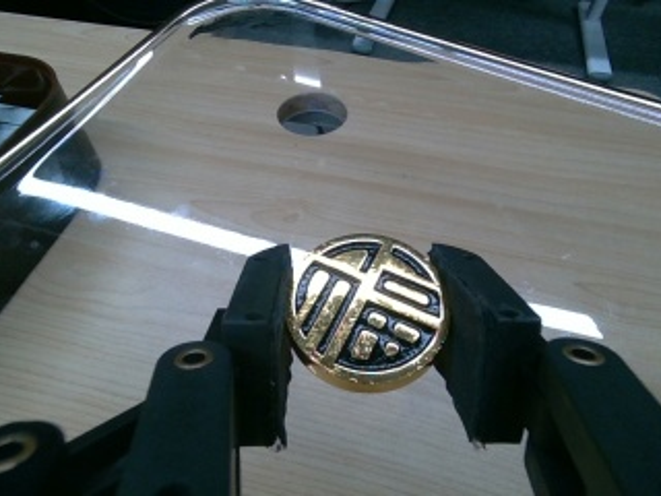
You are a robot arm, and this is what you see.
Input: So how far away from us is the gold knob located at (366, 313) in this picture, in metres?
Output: 0.09m
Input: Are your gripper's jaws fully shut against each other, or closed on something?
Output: Closed on something
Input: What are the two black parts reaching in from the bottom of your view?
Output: Your gripper's fingers
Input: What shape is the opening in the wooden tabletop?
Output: The opening in the tabletop is round.
